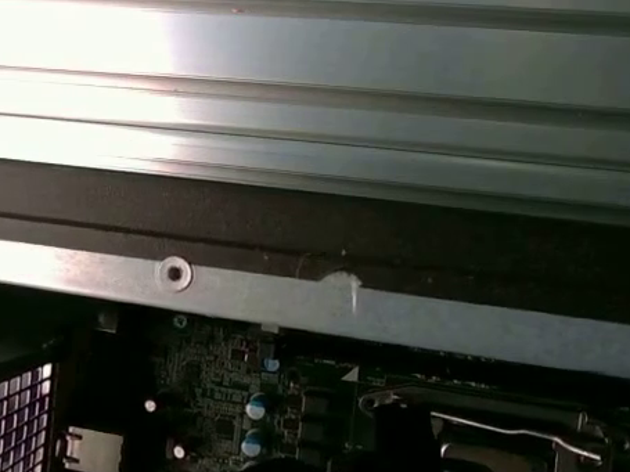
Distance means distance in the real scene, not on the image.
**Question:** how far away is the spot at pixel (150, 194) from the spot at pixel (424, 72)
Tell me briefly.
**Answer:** Close to 181 millimeters.

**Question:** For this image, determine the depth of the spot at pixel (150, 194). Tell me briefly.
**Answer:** 78 millimeters or so.

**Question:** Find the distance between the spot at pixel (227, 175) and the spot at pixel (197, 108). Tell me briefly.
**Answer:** Close to 34 millimeters.

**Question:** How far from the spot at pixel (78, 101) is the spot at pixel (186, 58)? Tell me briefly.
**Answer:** Estimated: 57 millimeters.

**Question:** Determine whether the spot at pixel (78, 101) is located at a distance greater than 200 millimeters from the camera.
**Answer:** yep

